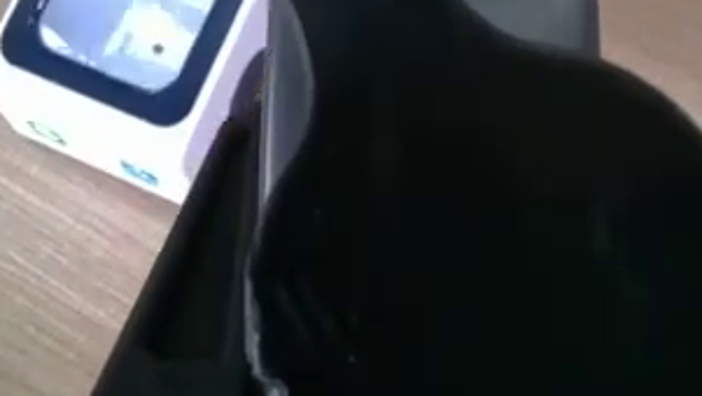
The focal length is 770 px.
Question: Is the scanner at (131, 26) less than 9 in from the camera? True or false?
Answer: false

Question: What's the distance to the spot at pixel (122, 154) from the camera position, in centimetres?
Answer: 29.6 cm

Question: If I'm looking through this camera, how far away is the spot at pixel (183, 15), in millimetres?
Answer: 285 mm

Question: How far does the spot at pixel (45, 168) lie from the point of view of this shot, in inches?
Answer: 13.2 in

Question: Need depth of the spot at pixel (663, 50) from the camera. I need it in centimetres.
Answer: 34.9 cm

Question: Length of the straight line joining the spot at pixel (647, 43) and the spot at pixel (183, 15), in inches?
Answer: 8.3 in

